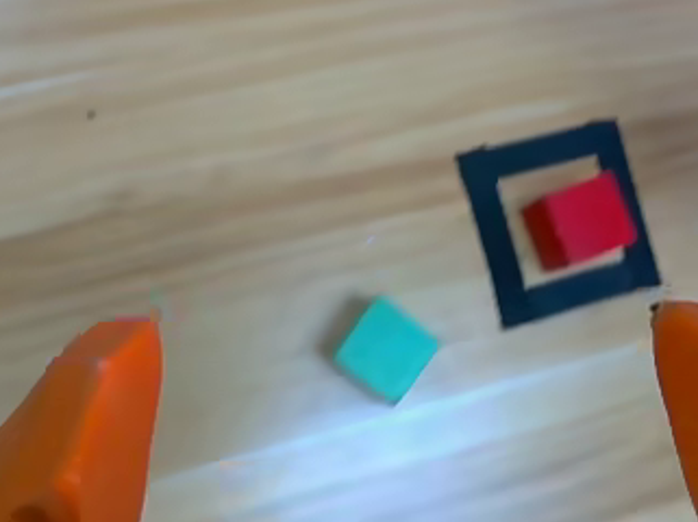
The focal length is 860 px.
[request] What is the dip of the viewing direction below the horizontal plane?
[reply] 78°
